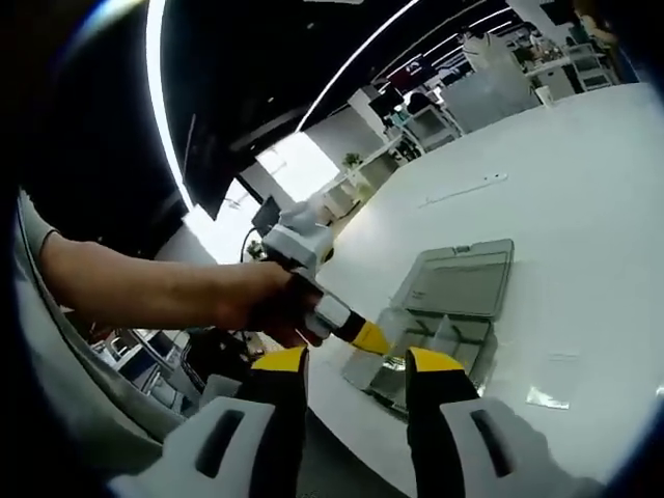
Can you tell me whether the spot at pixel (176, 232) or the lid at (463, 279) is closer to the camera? the lid at (463, 279)
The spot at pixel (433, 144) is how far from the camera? approximately 200.5 cm
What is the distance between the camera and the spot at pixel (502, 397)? approximately 13.3 cm
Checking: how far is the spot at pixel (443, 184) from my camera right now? approximately 61.5 cm
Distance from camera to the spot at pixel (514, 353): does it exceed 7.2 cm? yes
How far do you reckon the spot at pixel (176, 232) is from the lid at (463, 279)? approximately 480.4 cm
